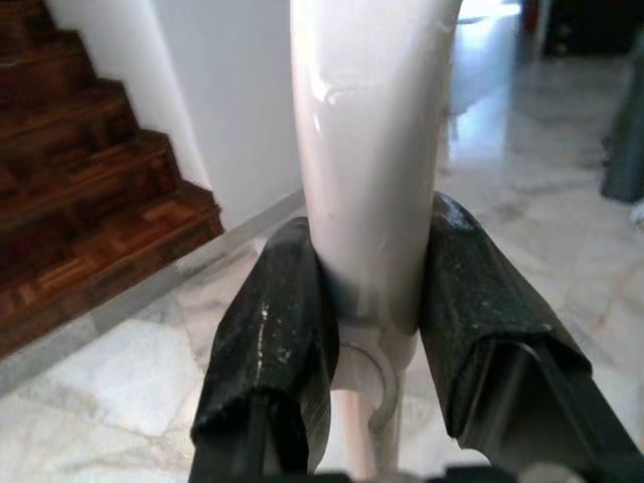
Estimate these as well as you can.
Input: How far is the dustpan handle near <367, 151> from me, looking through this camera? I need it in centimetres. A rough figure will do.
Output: 6
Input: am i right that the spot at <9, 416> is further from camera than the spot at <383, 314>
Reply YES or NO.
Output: YES.
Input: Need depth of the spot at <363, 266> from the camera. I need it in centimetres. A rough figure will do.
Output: 7
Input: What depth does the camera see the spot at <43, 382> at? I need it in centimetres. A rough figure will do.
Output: 101
